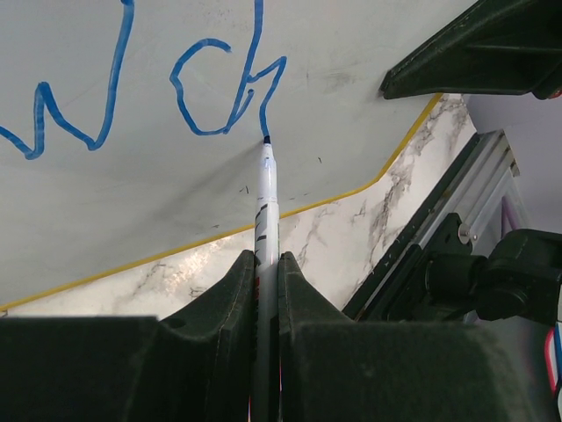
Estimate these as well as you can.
From the camera's point of view, is point column 533, row 64 or point column 71, row 178 farther away? point column 533, row 64
When you look at this picture and think about how far things are from the camera, which would you say is nearer, point column 501, row 61 or point column 443, row 147? point column 501, row 61
Please compare point column 78, row 98 and point column 491, row 341 and say which is nearer to the camera. point column 491, row 341
Point column 356, row 287 is how far from the camera? Report lengths in cm. No need to be exact. Digits only. 37
What distance separates point column 71, row 178 from point column 491, row 341? Report lengths in cm. No need to be exact. Digits only. 14
